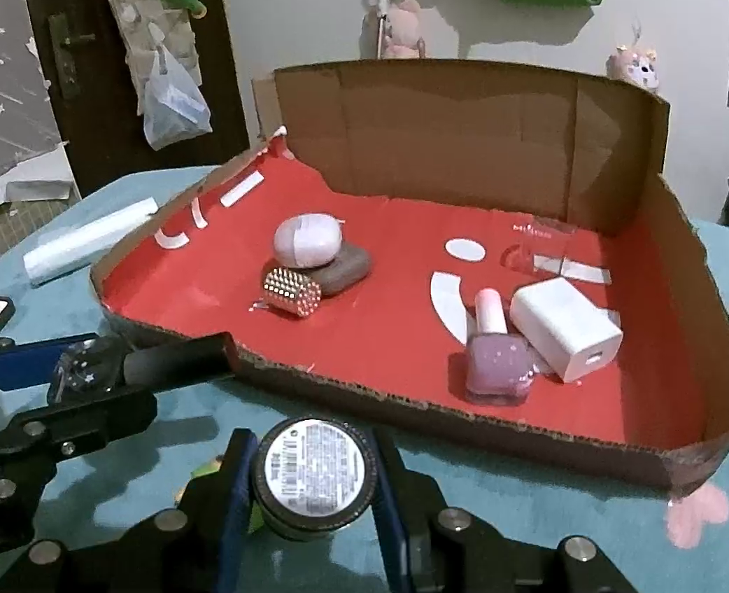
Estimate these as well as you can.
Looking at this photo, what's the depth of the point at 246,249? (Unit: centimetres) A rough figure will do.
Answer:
33 centimetres
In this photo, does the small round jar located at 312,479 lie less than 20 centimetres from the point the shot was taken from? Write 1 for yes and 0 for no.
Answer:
1
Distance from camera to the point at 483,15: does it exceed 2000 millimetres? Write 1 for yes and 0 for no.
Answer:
0
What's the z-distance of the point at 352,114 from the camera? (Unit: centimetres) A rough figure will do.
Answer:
38 centimetres
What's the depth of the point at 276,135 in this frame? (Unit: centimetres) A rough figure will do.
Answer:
38 centimetres
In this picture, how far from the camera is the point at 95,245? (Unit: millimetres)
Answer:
364 millimetres
